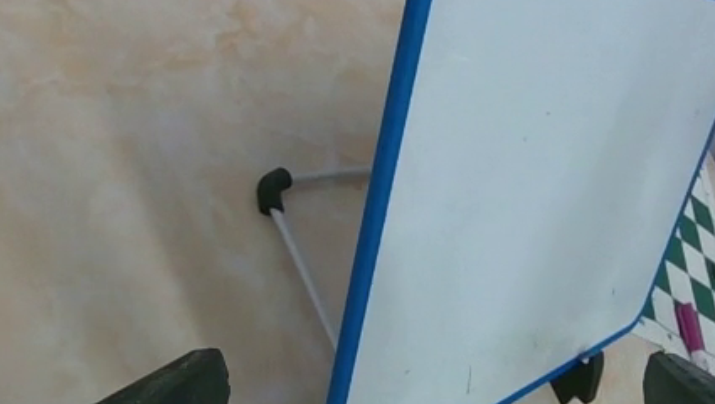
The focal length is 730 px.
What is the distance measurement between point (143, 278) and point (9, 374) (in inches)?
2.44

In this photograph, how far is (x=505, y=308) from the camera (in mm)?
312

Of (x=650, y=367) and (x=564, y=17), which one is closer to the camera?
(x=650, y=367)

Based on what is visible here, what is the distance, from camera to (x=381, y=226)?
8.84 inches

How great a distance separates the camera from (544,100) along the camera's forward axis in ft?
0.874

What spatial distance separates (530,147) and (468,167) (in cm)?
3.9

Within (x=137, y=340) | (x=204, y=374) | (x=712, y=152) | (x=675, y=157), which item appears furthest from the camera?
(x=712, y=152)

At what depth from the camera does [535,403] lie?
1.314ft

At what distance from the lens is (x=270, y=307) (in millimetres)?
322

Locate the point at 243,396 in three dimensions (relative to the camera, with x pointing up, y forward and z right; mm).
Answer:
(-78, 291, -46)

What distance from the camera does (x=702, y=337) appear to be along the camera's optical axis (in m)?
0.560

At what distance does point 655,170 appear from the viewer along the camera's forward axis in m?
0.383

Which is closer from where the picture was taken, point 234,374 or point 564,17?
point 564,17

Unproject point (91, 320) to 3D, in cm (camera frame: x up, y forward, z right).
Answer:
(-4.4, 27.1, -9.6)

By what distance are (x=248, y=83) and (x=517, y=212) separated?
0.164 m

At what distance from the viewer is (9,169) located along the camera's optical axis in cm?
28.1

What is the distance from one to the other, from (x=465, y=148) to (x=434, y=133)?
0.019 m

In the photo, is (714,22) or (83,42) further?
(714,22)

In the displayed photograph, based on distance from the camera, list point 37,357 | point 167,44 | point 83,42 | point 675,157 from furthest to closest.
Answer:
point 675,157 → point 167,44 → point 83,42 → point 37,357

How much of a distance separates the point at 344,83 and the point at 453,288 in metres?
0.192

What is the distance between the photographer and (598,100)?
29.9 centimetres

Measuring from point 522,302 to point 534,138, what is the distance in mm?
85

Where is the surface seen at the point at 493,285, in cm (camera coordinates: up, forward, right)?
(-3.4, 29.4, 5.6)
